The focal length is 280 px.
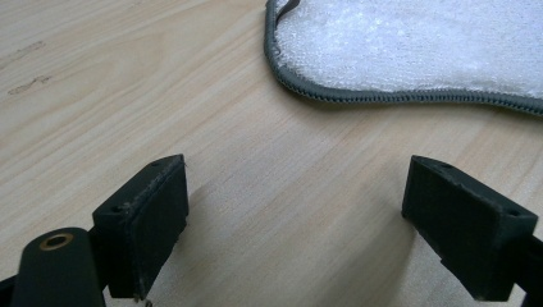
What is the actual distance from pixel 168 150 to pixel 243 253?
0.05m

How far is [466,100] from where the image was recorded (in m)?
0.12

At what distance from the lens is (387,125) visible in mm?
123

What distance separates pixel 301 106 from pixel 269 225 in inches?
2.21

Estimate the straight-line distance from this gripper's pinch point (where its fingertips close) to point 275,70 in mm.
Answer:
52

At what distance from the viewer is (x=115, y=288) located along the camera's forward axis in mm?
63

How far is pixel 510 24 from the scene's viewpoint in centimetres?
14.8

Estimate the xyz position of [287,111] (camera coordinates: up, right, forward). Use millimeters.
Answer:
(19, 7, 127)

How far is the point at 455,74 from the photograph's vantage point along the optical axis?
13.1 centimetres

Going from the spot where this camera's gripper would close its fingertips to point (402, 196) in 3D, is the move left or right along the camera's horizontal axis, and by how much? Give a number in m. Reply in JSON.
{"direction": "right", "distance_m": 0.042}

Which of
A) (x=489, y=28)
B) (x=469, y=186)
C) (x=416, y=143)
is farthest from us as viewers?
(x=489, y=28)

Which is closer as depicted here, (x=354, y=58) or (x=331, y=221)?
(x=331, y=221)

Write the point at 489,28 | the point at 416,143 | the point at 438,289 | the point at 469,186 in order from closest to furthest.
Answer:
the point at 469,186, the point at 438,289, the point at 416,143, the point at 489,28

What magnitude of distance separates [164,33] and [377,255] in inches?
5.85

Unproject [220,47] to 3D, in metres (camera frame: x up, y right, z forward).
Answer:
(0.055, -0.027, 0.145)

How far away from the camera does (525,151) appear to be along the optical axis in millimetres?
117

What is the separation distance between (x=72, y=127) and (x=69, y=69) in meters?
0.04

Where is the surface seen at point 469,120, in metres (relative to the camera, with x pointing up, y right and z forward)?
(0.015, 0.089, 0.125)

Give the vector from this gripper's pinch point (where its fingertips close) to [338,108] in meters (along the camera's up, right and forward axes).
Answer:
(0.028, 0.021, 0.014)

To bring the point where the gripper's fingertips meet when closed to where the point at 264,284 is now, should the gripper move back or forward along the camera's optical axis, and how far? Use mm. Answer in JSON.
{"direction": "back", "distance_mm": 19}

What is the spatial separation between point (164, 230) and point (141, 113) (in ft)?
0.23

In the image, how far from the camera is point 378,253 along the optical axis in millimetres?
99

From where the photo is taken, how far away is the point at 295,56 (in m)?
0.14

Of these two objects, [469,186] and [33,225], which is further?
[33,225]

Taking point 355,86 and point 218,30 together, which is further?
point 218,30

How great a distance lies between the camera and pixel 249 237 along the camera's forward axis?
0.335ft

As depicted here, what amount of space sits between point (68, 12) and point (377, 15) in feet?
0.57
